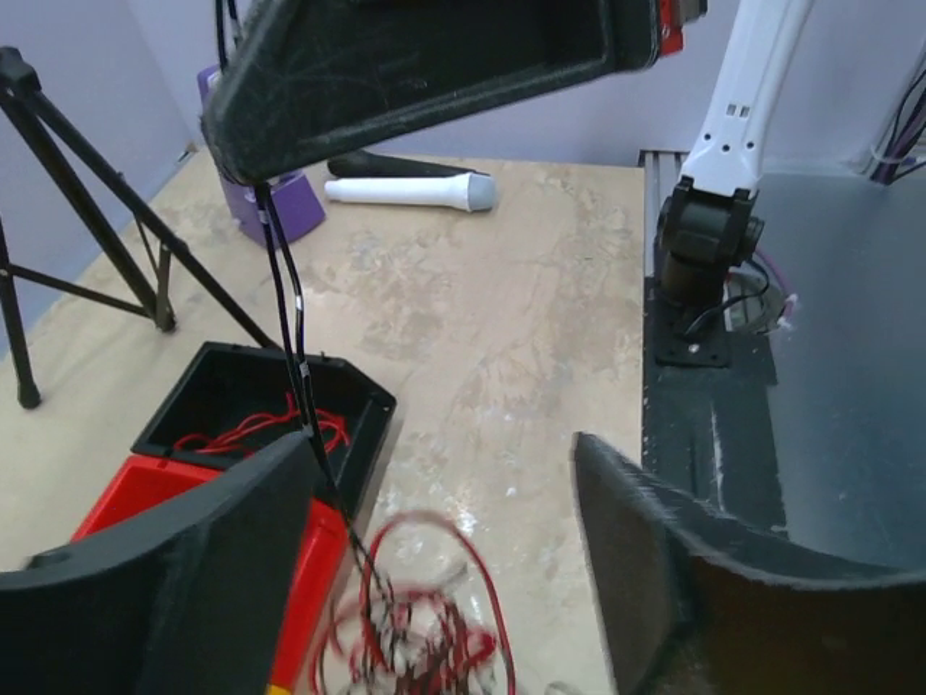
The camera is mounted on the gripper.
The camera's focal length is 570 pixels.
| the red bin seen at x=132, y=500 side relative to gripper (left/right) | left |
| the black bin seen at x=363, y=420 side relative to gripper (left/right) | left |
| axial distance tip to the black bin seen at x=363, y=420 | 20.2 cm |
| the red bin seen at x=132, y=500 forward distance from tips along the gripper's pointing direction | 12.6 cm |
